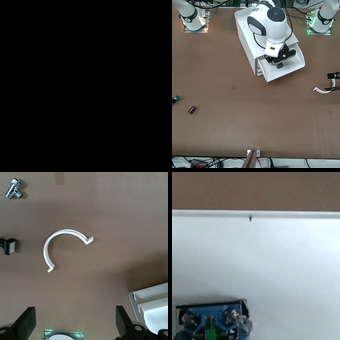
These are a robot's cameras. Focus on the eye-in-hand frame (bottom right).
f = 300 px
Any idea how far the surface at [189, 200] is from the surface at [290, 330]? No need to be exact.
27cm
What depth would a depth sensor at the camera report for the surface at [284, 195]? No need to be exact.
38cm
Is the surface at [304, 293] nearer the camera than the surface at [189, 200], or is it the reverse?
the surface at [304, 293]
